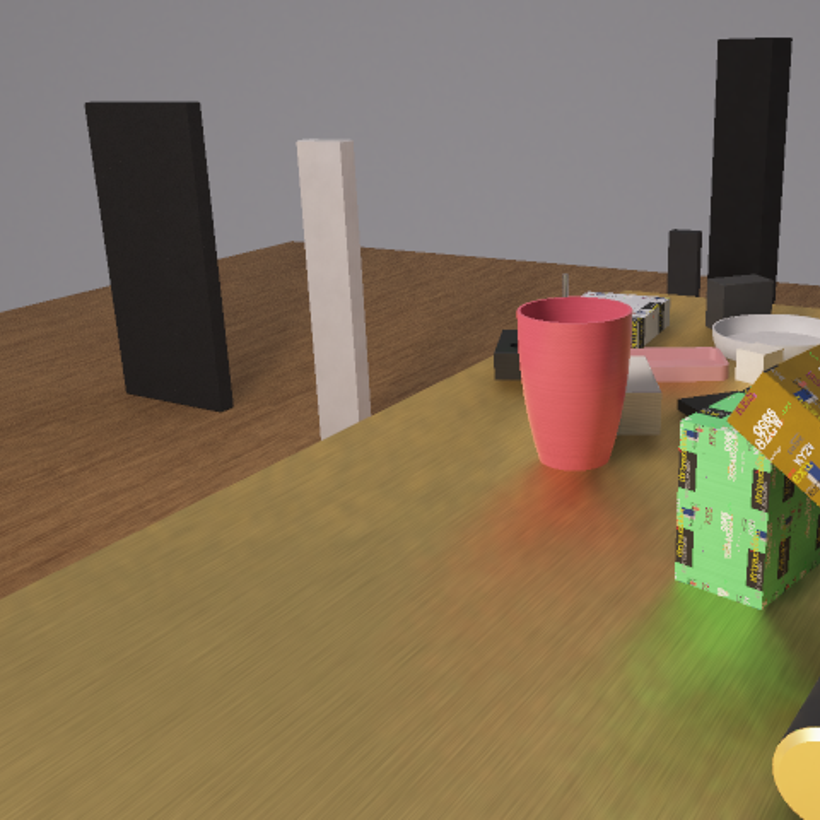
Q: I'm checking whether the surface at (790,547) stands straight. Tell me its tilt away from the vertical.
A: 0°.
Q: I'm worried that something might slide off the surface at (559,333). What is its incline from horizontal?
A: 89°.
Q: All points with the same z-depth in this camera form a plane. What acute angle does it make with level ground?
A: 71°.
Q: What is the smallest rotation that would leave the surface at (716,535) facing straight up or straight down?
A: 90°.
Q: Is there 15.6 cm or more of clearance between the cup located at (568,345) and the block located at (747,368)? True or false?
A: True.
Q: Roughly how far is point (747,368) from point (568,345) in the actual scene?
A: 33.1 cm.
